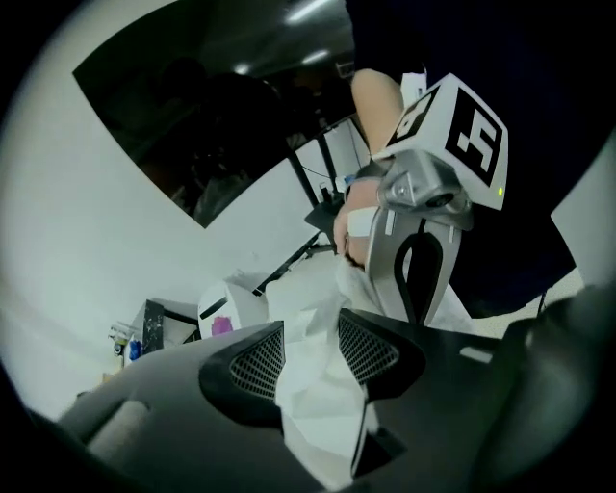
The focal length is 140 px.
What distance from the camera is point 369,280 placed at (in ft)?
0.352

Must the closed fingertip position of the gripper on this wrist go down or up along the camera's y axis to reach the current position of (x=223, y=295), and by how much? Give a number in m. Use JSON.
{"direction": "down", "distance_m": 0.305}

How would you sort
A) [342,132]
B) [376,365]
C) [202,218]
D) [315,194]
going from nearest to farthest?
[376,365], [202,218], [315,194], [342,132]

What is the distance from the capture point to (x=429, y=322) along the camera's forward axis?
0.110 meters

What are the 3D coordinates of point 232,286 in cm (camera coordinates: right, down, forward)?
(-57.0, 32.2, 96.5)

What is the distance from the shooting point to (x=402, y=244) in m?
0.105

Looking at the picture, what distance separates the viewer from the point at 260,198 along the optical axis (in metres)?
0.916

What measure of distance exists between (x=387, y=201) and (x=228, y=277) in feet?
4.028

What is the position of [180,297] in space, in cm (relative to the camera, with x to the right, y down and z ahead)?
(-100.3, 42.3, 86.2)

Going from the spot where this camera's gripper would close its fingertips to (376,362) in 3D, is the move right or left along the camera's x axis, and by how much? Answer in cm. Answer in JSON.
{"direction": "right", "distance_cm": 2.5}

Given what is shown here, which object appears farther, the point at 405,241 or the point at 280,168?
the point at 280,168

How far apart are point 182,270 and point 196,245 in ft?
0.735

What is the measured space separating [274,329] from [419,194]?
0.125 meters

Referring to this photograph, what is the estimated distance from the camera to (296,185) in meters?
1.031

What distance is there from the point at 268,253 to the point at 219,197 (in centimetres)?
80.9

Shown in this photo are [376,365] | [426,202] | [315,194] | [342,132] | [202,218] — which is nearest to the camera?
[376,365]

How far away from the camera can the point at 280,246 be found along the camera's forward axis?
121.6 cm

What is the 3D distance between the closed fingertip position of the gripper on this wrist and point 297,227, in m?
1.144

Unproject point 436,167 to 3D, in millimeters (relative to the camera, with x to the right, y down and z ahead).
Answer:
(80, -48, 69)

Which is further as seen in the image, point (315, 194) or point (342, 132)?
point (342, 132)

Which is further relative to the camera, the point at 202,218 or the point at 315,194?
the point at 315,194

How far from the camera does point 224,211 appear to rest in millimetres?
814

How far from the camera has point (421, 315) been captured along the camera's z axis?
113 mm

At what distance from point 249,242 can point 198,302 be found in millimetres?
698

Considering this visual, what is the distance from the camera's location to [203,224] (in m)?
0.411

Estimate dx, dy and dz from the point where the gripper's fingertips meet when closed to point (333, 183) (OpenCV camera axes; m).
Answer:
(0.135, -0.423, 0.756)
